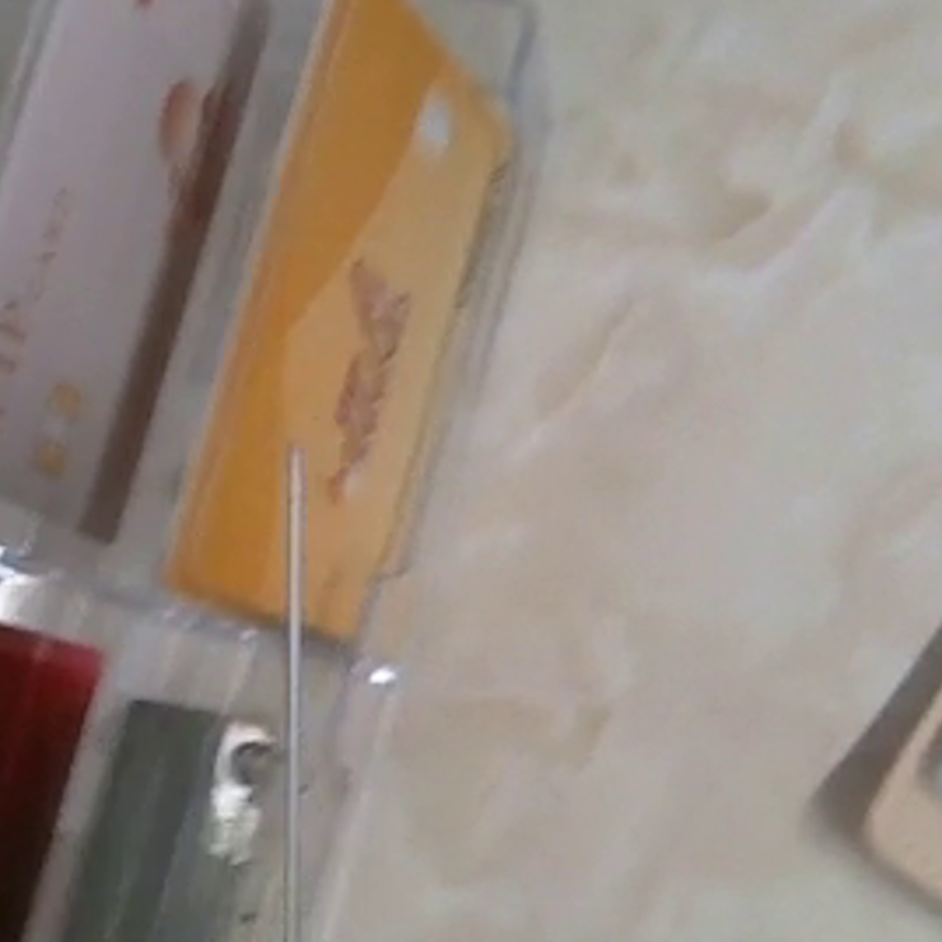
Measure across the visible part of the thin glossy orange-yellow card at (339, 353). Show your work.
Real size ≈ 8.6 cm
Edge pixels: (264, 614), (434, 29)
Size in the image = √((434 - 264)² + (614 - 29)²) = 609 px
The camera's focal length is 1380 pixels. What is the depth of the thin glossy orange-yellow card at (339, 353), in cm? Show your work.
Depth = focal length × real size / size in the image = 1380 × 8.6 / 609 = 19.5 cm
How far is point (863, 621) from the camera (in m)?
0.211
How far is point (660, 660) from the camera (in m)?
0.213
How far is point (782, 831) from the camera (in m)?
0.208
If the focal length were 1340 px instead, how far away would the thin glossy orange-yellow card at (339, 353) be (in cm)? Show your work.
Depth = focal length × real size / size in the image = 1340 × 8.6 / 609 = 18.9 cm
